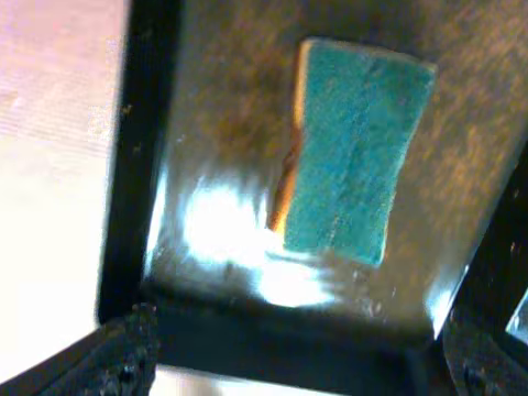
Operator: For alignment with the teal-and-yellow sponge seen at x=354, y=155, what lateral step should the arm take? Give it in inches.
Robot: right by 0.9
Operator: Approach-axis distance from fingertips to the teal-and-yellow sponge seen at x=354, y=155, please. Give it in inches. Digits only.
Robot: 2.7
Operator: how about the teal-and-yellow sponge seen at x=354, y=155, up or down from the gripper axis in the gripper cam?
Robot: up
